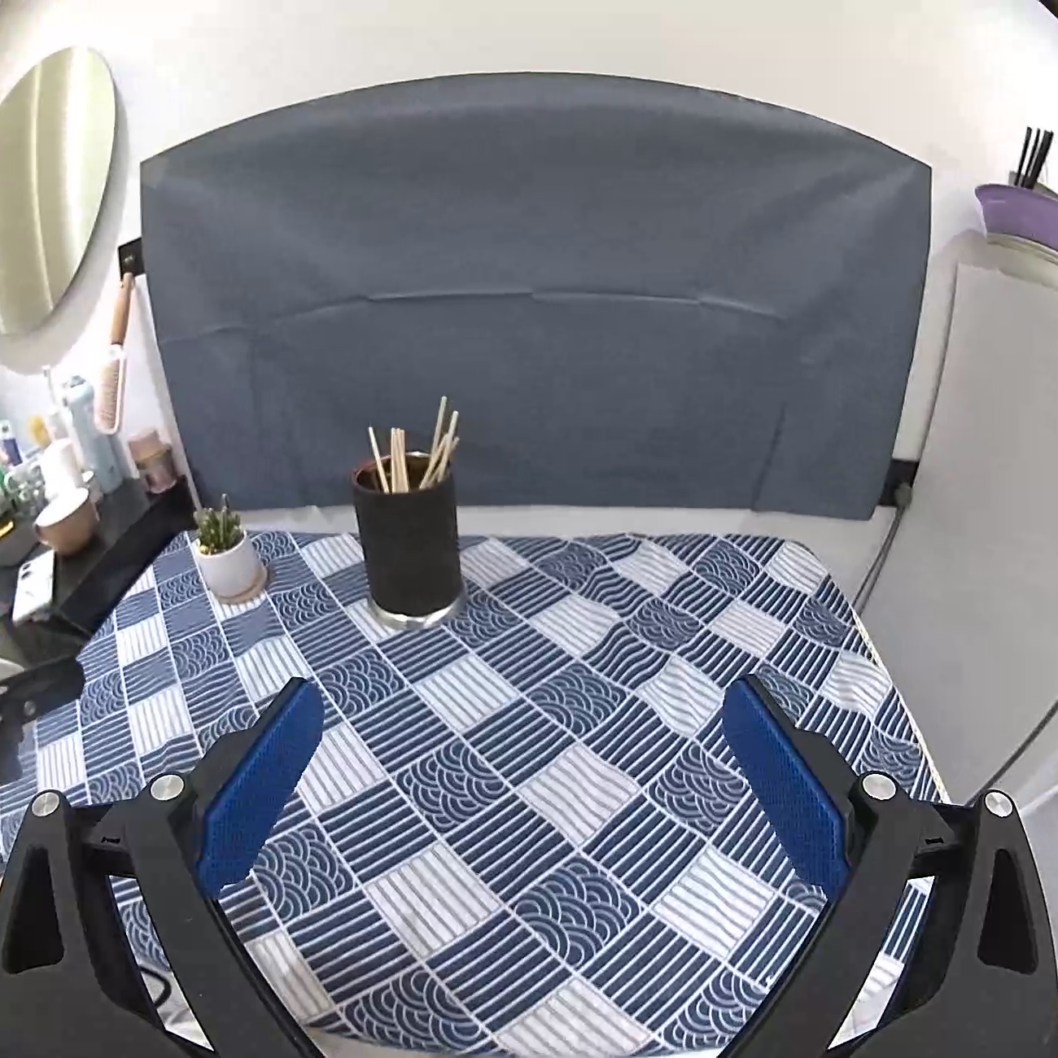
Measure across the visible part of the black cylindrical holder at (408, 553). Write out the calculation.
Real size: about 9.8 cm
Opposite edges: (362, 546), (457, 538)
Size in pixels = sqrt((457 - 362)^2 + (546 - 538)^2) = 95 px
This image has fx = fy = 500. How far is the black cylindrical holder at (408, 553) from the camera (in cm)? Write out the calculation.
Distance from the camera = focal length * real size / size in pixels = 500 * 9.8 / 95 = 51.6 cm
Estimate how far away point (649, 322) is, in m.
0.570
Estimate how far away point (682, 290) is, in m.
0.543
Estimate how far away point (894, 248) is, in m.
0.463
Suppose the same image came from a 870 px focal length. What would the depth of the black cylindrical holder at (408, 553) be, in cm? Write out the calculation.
Distance from the camera = focal length * real size / size in pixels = 870 * 9.8 / 95 = 89.7 cm
